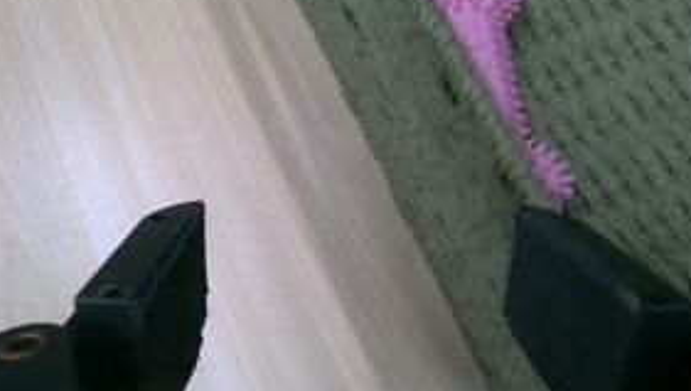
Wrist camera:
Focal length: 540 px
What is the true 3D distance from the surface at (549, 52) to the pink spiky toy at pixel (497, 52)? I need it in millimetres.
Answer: 43 millimetres.
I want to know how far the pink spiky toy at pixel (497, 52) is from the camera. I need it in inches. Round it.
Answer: 9 inches.
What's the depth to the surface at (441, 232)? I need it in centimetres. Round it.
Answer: 19 centimetres.
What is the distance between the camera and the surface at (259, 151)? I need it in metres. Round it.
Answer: 0.25 metres.
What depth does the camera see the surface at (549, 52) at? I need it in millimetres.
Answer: 252 millimetres.
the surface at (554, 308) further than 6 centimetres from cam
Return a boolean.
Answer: True
